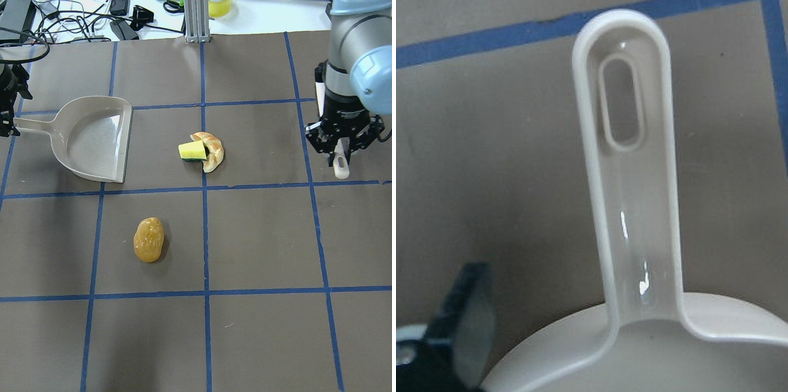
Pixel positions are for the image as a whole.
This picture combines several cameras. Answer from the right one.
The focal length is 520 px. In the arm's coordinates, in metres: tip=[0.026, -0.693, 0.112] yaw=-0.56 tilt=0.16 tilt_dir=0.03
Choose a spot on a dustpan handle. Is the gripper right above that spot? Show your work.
Dustpan handle: pixel (625, 163)
Going straight down, the gripper lands at: (628, 228)
Offset right in the picture ≈ -0.001 m
Offset up in the picture ≈ 0.026 m
Picture right, in the arm's axes = (cos(yaw), sin(yaw)) = (cos(-0.56), sin(-0.56)) = (0.847, -0.531)
Picture up, in the arm's axes = (-sin(yaw), cos(yaw)) = (0.531, 0.847)
Move = offset right × picture right + offset up × picture up = -0.001 × (0.847, -0.531) + 0.026 × (0.531, 0.847) = (0.013, 0.023) m
Target = tip + move = (0.026, -0.693) + (0.013, 0.023) = (0.039, -0.670) m
Distance to move = √(0.013² + 0.023²) = 0.026 m
Lined up (within 0.02 m)? 0.026 ≥ 0.02, so no
